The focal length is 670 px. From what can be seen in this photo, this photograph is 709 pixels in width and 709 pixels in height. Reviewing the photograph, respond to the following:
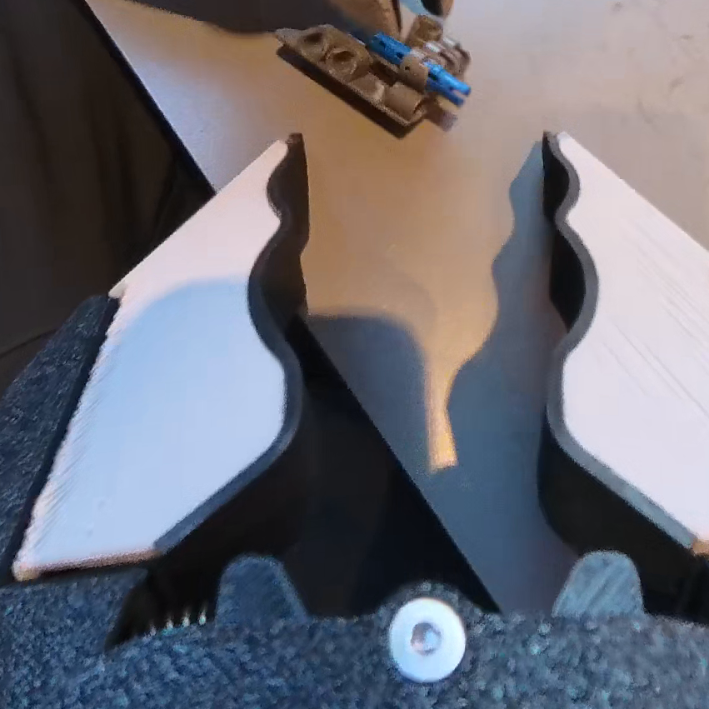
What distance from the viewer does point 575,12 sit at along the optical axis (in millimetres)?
149

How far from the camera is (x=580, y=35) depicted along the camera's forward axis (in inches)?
5.82

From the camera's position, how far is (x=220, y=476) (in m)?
0.074

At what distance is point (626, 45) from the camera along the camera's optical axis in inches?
5.76

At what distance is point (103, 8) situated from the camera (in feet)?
0.522

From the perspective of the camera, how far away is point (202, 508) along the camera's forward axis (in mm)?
72

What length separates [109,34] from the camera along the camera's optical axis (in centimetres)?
16.0

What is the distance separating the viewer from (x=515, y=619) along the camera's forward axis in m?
0.058

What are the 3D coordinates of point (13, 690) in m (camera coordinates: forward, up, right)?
(0.062, -0.024, -0.026)

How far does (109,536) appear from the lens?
71 millimetres
